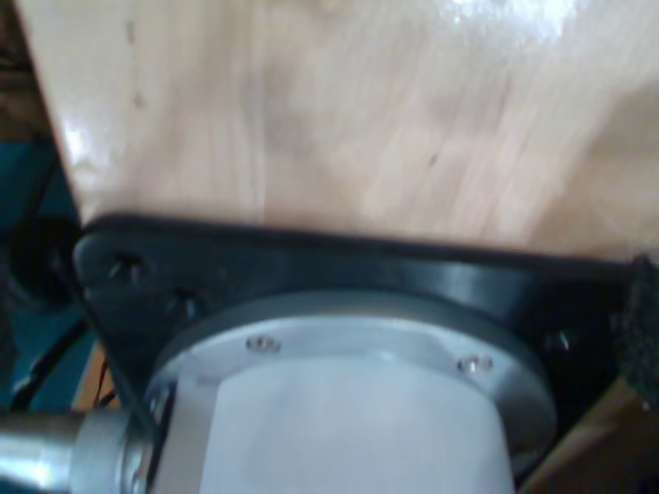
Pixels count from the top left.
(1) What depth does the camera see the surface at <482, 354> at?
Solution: roughly 15.8 cm
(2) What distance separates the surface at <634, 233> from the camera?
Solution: roughly 13.8 cm
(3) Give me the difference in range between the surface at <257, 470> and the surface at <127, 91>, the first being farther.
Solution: roughly 2.5 cm
